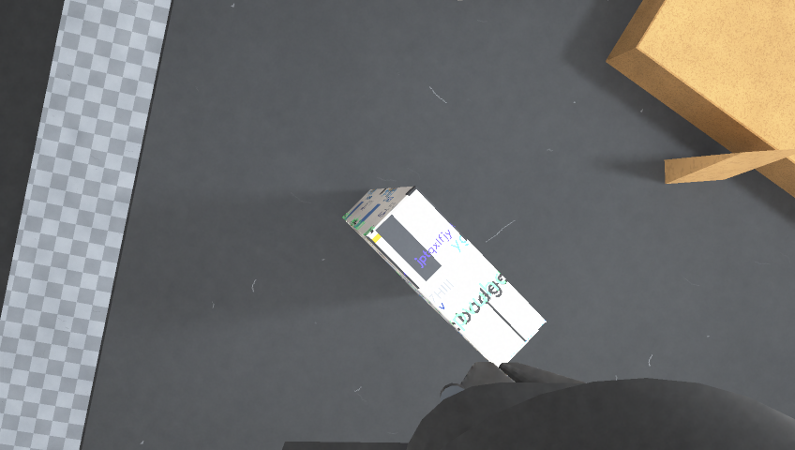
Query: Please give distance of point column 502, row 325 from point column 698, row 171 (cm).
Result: 22.3
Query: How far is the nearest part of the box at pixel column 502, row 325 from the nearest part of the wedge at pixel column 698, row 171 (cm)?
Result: 15.9
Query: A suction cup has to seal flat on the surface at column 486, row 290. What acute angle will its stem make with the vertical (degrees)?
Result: 0
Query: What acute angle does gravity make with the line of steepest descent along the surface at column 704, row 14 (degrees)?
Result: 90
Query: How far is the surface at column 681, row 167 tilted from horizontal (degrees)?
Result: 90
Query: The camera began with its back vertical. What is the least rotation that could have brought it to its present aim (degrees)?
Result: 81
